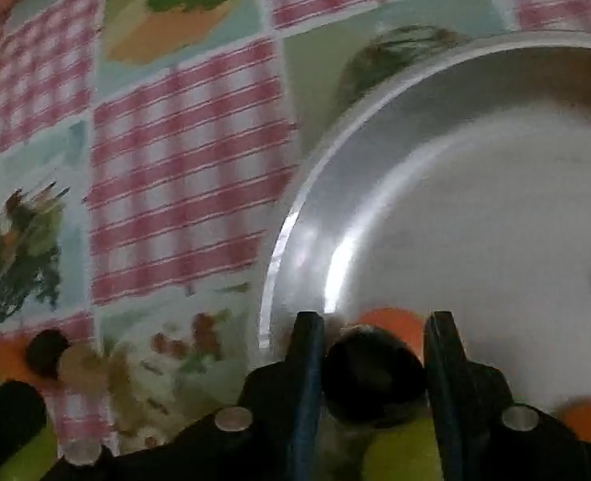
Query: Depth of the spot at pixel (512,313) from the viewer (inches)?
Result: 7.0
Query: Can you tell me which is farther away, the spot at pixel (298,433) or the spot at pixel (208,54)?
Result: spot at pixel (208,54)
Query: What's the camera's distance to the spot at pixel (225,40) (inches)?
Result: 10.2
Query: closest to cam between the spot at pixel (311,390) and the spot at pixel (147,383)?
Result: spot at pixel (311,390)
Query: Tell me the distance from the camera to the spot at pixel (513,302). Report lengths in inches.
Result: 7.1
